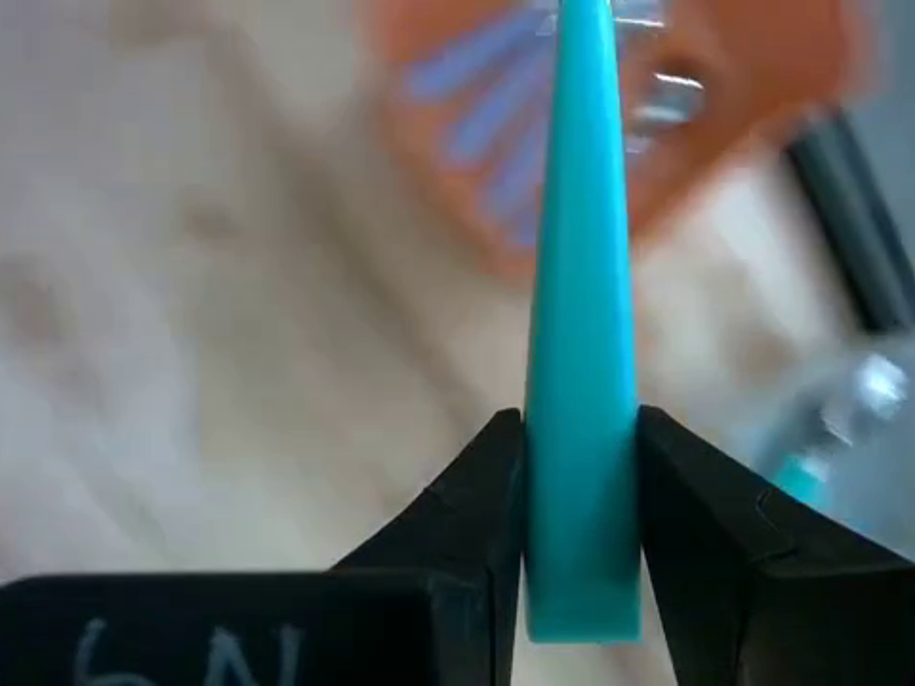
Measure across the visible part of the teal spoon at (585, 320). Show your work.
Real size ≈ 1.7 cm
Endpoints: (531, 321), (634, 320)
Size in pixels = sqrt((634 - 531)^2 + (321 - 320)^2) = 103 px
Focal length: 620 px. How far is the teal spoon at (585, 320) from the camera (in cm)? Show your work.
Distance = focal length * real size / size in pixels = 620 * 1.7 / 103 = 10.2 cm
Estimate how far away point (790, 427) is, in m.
0.340
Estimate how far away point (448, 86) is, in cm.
27.2
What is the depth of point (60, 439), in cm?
22.3
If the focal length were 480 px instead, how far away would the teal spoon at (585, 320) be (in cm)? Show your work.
Distance = focal length * real size / size in pixels = 480 * 1.7 / 103 = 7.9 cm
